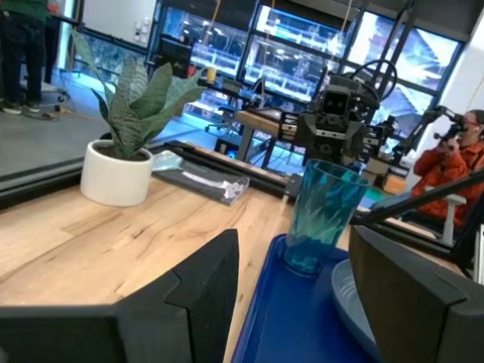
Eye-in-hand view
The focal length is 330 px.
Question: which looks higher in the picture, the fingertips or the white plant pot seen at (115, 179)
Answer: the white plant pot seen at (115, 179)

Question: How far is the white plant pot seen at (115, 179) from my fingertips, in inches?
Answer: ~17.2 inches

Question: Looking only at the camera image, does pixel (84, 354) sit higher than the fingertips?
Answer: no

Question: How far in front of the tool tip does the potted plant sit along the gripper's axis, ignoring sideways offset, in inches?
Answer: ~14.9 inches

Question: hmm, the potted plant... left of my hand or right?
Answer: left

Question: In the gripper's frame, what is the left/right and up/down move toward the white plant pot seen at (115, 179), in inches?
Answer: left by 9.1 inches, down by 4.0 inches

